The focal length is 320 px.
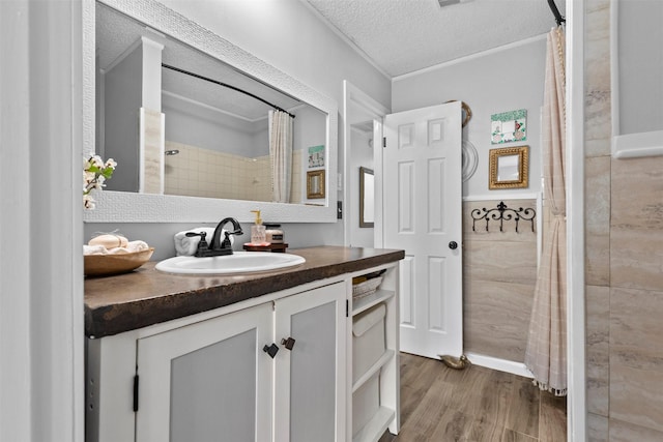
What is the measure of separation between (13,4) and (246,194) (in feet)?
4.28

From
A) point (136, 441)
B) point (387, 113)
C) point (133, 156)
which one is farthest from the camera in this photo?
point (387, 113)

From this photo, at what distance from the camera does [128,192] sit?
116 cm

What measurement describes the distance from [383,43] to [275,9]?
999 millimetres

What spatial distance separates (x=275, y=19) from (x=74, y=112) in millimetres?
1741

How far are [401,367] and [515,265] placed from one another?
3.77 ft

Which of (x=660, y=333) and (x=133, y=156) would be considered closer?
(x=660, y=333)

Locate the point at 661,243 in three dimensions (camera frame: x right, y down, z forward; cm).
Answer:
(90, 6, 88)

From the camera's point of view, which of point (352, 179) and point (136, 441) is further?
point (352, 179)

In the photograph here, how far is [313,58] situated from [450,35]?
3.49ft

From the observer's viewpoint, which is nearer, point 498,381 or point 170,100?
point 170,100

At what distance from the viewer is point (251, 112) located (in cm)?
162

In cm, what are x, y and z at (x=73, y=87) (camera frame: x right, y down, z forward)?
(-27, -14, 34)

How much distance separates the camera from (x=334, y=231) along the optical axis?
2209mm

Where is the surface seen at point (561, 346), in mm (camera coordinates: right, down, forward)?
(1343, 730, 1883)

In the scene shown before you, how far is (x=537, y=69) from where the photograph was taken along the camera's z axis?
2373mm

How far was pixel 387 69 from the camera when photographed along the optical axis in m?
2.87

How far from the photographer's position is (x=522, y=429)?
5.69 feet

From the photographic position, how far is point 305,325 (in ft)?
3.57

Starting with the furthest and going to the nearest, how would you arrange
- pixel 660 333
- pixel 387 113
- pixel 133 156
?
pixel 387 113 > pixel 133 156 > pixel 660 333

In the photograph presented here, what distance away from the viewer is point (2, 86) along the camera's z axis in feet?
0.94

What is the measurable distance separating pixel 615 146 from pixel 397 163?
193 cm

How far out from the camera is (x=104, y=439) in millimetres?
604
